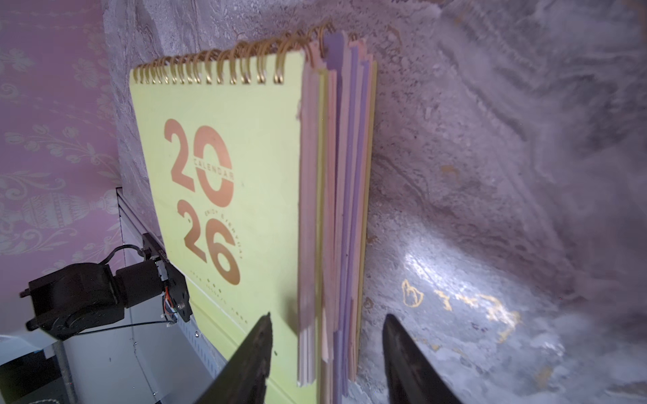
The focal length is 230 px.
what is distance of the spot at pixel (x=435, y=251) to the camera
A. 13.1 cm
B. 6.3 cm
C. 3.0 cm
A
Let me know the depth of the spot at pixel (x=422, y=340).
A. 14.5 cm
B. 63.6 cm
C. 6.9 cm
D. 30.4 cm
A
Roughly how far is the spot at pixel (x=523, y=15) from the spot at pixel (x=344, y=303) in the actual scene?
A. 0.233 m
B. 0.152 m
B
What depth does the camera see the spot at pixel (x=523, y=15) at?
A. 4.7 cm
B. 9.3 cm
B
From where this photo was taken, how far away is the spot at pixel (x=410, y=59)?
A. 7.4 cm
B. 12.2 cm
B
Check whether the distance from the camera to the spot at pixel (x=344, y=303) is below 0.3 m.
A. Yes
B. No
A
